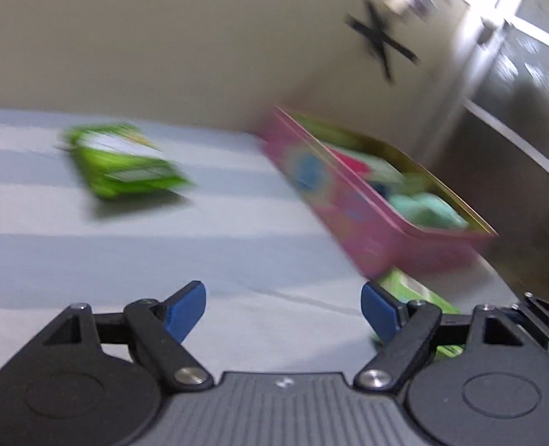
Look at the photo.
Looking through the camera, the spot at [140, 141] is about 27.9 cm away.
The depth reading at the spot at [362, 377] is 6.2 cm.
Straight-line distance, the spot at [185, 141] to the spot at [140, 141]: 10.7 cm.
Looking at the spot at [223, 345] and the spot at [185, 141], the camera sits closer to the spot at [223, 345].
